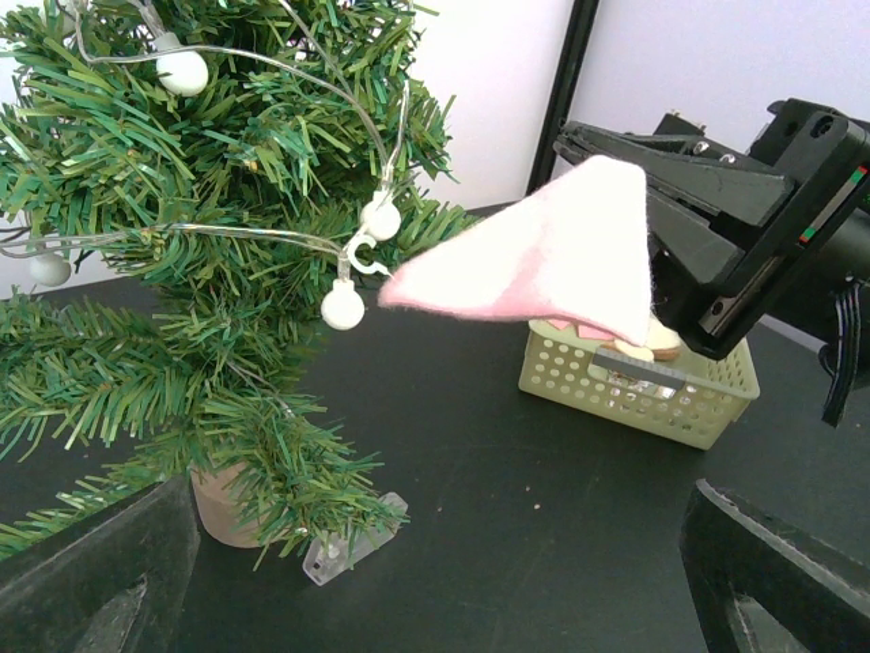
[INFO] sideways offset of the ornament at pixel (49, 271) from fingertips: 0.18 m left
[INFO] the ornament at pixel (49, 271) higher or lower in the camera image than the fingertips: higher
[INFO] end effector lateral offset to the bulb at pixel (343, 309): 0.04 m left
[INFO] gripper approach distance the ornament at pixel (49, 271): 0.15 m
